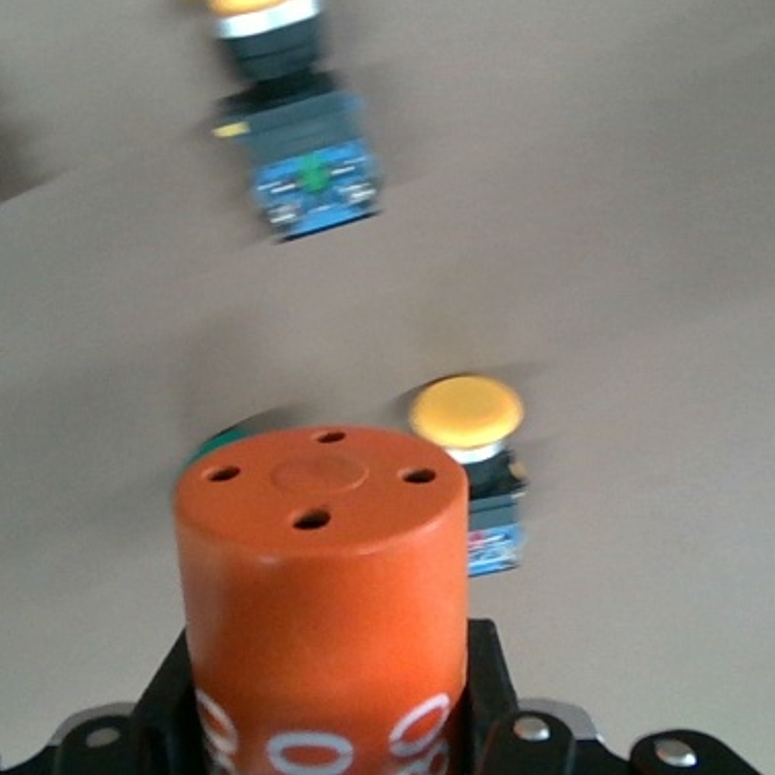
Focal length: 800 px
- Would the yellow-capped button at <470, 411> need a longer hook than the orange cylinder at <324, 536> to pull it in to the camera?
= yes
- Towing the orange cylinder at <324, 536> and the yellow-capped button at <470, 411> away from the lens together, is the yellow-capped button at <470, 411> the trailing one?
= no
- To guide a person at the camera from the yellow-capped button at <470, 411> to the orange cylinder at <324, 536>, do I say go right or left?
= left
